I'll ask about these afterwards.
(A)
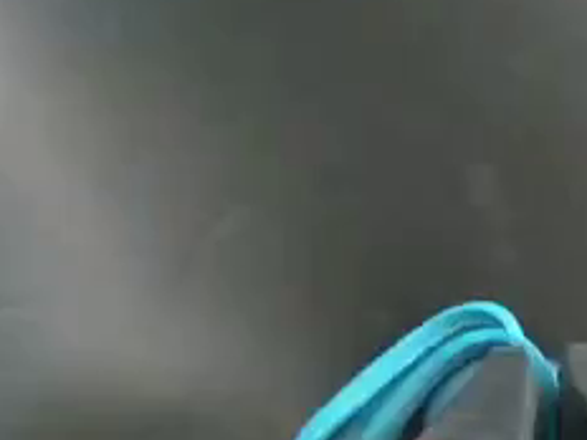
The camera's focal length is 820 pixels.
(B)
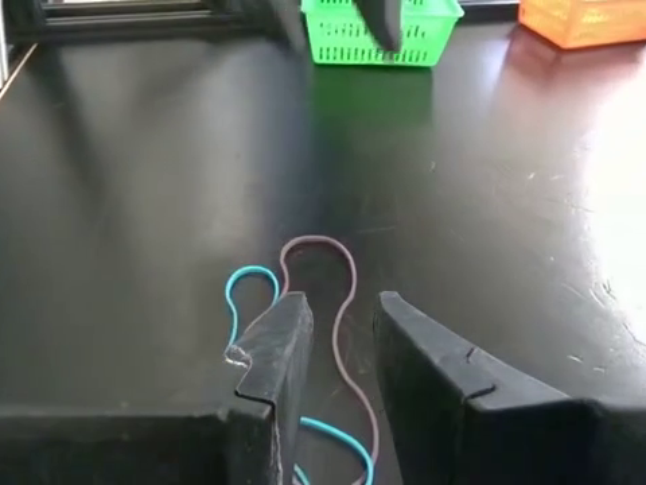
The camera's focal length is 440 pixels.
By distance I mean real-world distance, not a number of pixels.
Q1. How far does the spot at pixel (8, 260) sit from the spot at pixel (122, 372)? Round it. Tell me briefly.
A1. About 11 centimeters, straight-line.

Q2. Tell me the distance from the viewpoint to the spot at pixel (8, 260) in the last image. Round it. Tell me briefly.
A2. 25 centimeters from the camera.

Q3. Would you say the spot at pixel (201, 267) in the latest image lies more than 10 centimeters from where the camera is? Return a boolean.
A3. True

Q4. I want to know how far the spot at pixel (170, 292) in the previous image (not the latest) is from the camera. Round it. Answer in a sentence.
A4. Its depth is about 14 centimeters.

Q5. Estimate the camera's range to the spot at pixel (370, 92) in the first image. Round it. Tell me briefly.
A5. Estimated at 14 centimeters.

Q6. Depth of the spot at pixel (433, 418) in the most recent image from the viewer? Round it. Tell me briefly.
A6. Roughly 7 centimeters from the viewpoint.

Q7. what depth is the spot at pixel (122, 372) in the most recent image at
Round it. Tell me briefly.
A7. Close to 20 centimeters.

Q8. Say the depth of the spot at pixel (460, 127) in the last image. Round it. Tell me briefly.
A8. Depth: 37 centimeters.

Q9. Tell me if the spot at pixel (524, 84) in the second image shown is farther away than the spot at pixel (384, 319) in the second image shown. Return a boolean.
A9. True

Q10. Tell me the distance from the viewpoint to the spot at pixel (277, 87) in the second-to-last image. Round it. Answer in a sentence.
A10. I'd estimate 14 centimeters.

